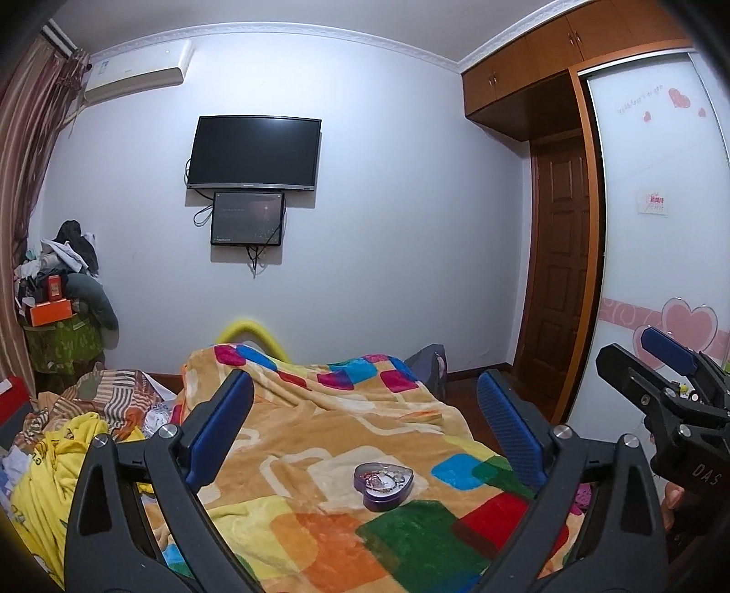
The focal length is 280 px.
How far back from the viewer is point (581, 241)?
150.9cm

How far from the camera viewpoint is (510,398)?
0.09m

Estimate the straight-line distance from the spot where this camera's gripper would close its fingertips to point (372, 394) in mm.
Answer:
810

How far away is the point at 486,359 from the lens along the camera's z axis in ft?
7.04

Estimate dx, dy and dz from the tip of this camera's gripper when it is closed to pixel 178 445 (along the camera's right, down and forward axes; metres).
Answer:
(-0.057, 0.012, -0.068)

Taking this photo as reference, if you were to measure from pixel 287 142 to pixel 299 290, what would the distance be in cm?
84.3

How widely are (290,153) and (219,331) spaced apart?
1079 millimetres

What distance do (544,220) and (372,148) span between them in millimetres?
1424

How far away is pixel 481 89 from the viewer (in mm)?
1475

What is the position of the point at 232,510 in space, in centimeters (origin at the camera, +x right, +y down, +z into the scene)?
(-19.6, 31.8, 28.5)

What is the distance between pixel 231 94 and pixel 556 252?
246.7 cm

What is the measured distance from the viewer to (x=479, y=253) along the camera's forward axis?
1928mm

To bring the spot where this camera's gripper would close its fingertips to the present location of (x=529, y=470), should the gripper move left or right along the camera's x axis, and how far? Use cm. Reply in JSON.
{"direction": "right", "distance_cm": 5.3}

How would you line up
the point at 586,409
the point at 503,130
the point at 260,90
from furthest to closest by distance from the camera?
the point at 503,130 > the point at 260,90 > the point at 586,409

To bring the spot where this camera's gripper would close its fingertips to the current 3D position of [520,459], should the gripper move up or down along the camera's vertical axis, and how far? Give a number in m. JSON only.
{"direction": "down", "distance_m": 0.021}

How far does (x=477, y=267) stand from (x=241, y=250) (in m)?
1.59

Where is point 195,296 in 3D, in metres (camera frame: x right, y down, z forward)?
(-0.960, 0.012, 1.381)

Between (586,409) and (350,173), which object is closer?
(586,409)

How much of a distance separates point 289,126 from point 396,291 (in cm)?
118.8

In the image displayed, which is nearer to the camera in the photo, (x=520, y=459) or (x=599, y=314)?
(x=520, y=459)

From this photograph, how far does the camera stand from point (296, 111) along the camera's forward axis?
1375mm

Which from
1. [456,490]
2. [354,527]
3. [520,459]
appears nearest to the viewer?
[520,459]

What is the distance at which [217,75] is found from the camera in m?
1.16

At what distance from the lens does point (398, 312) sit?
1.79 meters

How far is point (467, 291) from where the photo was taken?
1947 mm

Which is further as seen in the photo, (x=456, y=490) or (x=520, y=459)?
(x=456, y=490)

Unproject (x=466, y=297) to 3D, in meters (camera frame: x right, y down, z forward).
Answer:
(0.733, 0.021, 1.952)
